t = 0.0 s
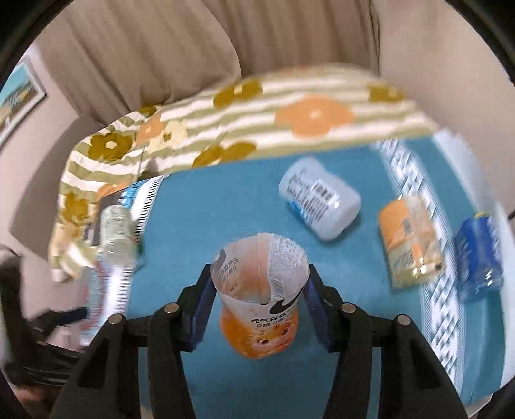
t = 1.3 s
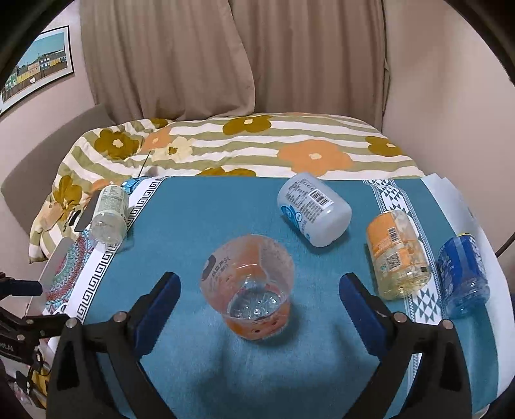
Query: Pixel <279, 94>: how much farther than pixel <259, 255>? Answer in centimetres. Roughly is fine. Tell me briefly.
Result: About 102 centimeters further away.
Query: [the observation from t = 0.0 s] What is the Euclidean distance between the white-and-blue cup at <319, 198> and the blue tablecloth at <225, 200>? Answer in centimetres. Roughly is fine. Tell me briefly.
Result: About 15 centimeters, straight-line.
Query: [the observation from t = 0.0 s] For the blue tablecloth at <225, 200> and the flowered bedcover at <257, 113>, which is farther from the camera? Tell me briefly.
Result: The flowered bedcover is the more distant one.
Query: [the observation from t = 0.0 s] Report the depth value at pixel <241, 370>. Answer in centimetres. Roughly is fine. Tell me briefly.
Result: It's 16 centimeters away.
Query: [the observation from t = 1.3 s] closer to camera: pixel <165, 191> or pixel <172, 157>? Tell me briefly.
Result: Pixel <165, 191> sits closer.
